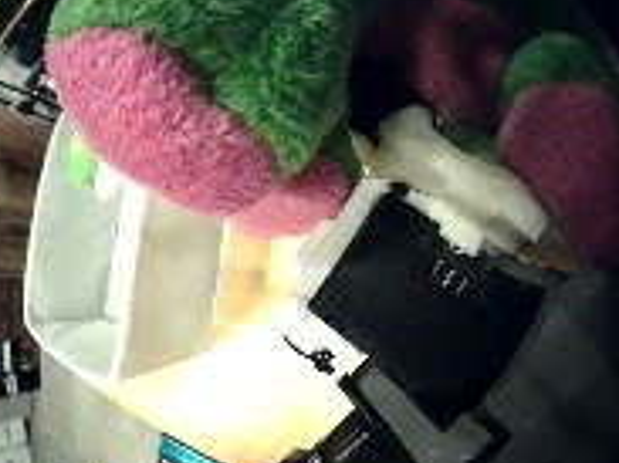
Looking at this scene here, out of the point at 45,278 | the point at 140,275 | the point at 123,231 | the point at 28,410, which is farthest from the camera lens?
the point at 28,410

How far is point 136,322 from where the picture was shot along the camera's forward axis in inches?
6.93

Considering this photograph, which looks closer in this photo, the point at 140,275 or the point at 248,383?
the point at 140,275

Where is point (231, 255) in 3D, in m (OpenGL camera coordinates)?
(-0.101, -0.030, -0.330)

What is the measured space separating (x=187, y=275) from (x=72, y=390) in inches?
88.07

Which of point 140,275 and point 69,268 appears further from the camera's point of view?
point 69,268

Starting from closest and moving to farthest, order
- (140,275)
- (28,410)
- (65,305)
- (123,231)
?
(140,275) < (65,305) < (123,231) < (28,410)

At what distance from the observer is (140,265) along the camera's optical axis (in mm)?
180

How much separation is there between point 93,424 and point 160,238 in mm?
2165

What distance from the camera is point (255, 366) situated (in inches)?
11.50

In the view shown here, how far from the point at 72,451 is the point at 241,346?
8.731 ft

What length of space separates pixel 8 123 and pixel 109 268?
2.876 ft

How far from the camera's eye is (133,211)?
1.212 ft

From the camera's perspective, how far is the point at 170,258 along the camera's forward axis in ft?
0.725

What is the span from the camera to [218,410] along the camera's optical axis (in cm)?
28.2

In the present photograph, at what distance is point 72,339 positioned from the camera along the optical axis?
8.31 inches

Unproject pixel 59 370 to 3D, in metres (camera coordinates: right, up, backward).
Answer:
(-2.025, -1.106, -1.206)

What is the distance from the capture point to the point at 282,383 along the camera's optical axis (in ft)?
0.928

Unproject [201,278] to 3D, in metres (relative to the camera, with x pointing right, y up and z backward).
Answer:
(-0.124, -0.053, -0.278)

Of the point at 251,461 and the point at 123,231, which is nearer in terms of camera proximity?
the point at 251,461

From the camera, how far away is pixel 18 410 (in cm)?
95.1

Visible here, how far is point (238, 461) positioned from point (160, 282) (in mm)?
289

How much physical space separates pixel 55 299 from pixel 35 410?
3.054m
